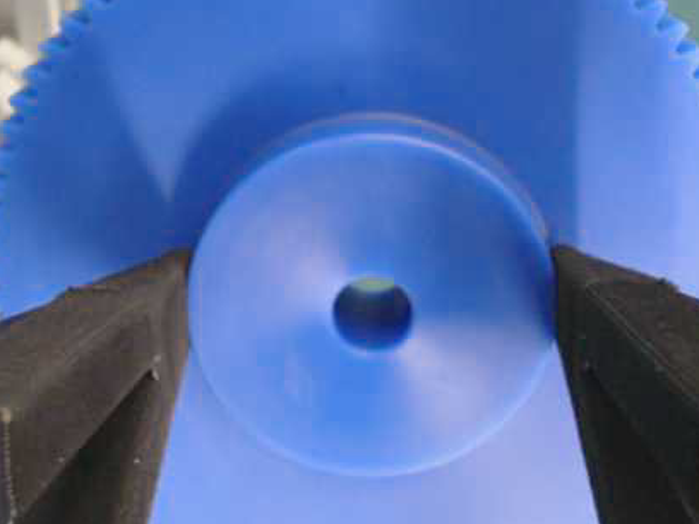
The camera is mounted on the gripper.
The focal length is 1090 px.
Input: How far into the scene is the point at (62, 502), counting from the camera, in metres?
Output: approximately 0.133 m
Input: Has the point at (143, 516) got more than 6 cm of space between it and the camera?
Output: yes
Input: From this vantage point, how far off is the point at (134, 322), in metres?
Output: approximately 0.136 m
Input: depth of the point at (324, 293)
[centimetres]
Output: approximately 15.2 cm
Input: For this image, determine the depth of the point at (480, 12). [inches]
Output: approximately 6.0 in
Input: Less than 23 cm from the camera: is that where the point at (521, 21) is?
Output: yes
